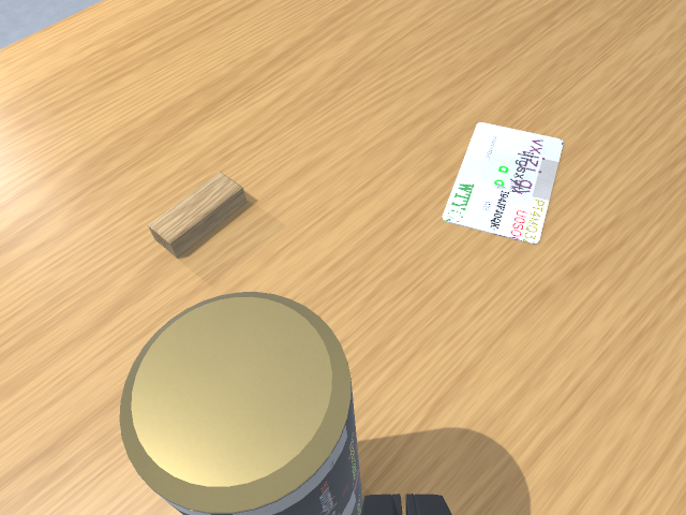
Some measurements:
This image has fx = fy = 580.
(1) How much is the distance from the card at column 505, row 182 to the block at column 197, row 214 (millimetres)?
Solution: Roughly 177 millimetres.
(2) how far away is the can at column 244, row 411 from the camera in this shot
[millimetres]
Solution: Roughly 125 millimetres from the viewpoint.
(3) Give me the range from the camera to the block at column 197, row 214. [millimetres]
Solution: Approximately 317 millimetres.
